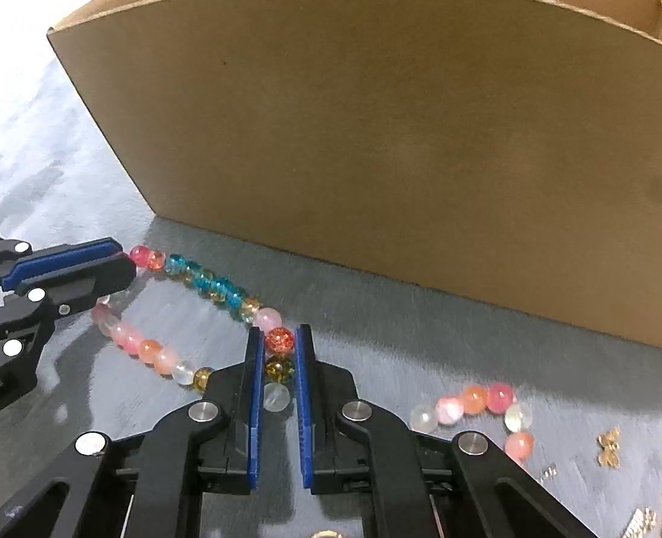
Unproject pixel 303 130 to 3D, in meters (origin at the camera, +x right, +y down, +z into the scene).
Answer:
(-0.007, -0.038, 0.097)

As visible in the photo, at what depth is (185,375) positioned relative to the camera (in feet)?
0.421

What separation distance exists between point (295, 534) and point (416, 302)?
93mm

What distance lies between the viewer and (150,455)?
0.204 feet

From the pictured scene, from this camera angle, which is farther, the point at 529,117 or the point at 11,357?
the point at 11,357

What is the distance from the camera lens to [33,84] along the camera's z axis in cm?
35.2

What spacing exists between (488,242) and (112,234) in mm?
180

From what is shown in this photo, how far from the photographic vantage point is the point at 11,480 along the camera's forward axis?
10.3 cm

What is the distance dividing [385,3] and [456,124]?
3.2cm

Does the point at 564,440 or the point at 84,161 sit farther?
the point at 84,161

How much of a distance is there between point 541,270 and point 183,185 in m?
0.140

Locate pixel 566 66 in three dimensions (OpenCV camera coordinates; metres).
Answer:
(0.049, -0.039, 0.055)

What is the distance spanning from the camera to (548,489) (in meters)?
0.095

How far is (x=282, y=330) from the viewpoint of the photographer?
0.126 meters

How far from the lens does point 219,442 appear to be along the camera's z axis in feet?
0.240

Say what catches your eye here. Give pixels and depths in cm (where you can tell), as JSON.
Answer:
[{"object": "necklace", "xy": [209, 283]}, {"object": "open-topped box", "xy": [427, 136], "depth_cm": 8.5}]

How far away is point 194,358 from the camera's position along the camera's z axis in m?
0.134

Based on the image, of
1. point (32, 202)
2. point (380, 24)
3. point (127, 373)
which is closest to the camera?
point (380, 24)
